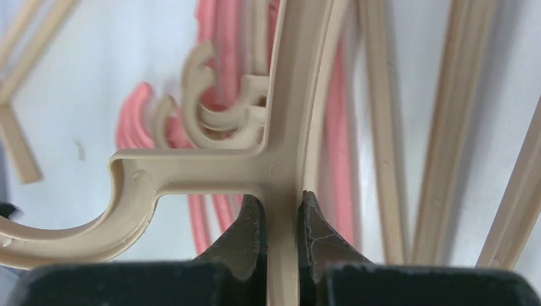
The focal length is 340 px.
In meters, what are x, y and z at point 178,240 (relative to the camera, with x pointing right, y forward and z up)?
(-0.107, 0.404, -0.102)

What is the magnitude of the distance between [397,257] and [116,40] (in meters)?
0.378

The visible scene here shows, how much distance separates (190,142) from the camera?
1.019 feet

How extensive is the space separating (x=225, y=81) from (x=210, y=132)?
48mm

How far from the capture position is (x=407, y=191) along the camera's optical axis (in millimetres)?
259

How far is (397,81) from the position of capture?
0.827ft

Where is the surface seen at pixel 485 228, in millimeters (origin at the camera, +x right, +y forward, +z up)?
(154, 236, -54)

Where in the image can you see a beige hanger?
[288, 124]

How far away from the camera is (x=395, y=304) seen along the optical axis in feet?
0.104

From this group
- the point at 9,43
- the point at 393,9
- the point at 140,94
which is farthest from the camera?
the point at 9,43

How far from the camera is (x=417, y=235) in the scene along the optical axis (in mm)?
257

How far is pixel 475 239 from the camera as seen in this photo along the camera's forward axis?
240 millimetres

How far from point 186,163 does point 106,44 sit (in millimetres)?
364

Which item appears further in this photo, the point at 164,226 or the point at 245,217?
the point at 164,226

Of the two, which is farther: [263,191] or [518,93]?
[518,93]

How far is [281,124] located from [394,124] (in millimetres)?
168

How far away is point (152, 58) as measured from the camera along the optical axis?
381mm

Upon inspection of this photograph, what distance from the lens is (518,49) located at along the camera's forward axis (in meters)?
0.211
